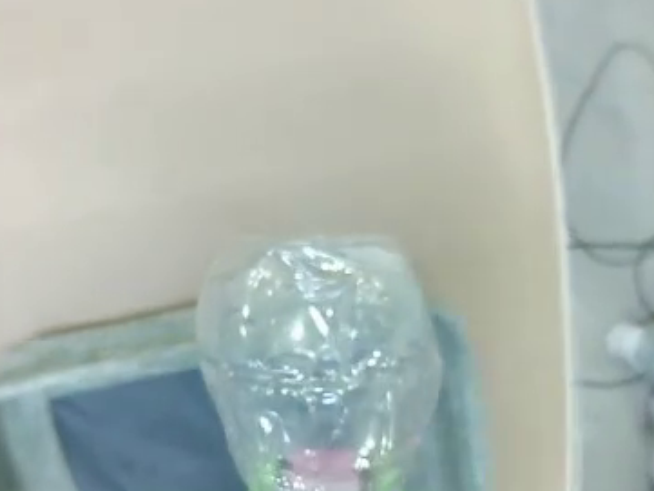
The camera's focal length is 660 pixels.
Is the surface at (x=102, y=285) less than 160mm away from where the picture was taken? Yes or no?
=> No.
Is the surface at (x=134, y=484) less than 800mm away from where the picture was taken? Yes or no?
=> Yes.
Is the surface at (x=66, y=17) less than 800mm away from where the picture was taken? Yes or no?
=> Yes.
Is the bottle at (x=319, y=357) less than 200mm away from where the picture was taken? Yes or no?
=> Yes.
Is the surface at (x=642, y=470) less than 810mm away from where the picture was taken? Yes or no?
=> No.
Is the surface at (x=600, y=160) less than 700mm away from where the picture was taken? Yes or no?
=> No.
